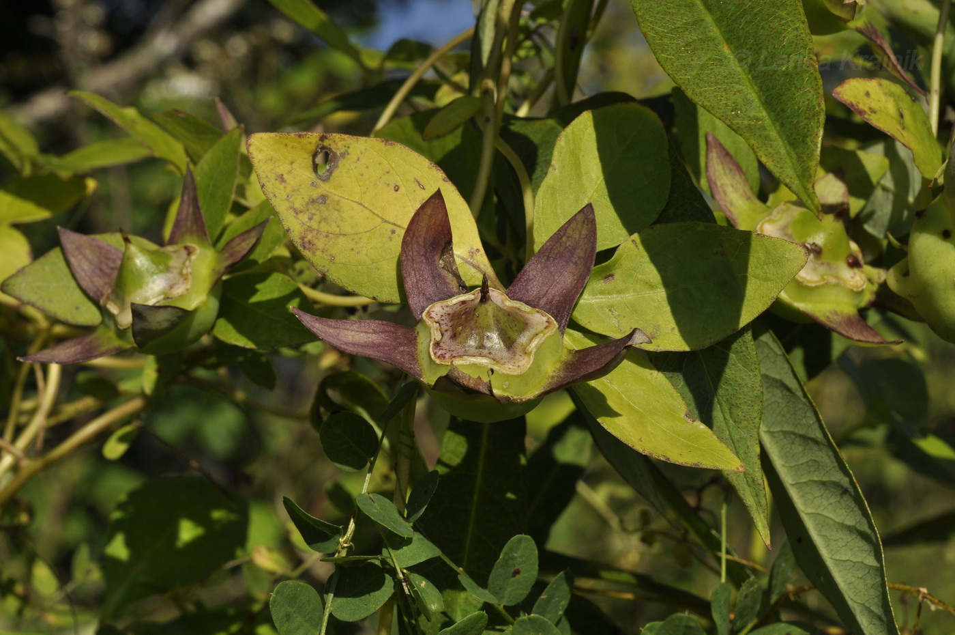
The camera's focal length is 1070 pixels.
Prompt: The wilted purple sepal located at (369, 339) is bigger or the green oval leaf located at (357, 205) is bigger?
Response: the green oval leaf

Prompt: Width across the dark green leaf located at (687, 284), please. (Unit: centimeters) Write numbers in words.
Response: two centimetres

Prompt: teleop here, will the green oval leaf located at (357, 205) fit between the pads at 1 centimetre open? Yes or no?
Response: no

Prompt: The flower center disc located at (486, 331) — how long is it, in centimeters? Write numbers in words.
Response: two centimetres

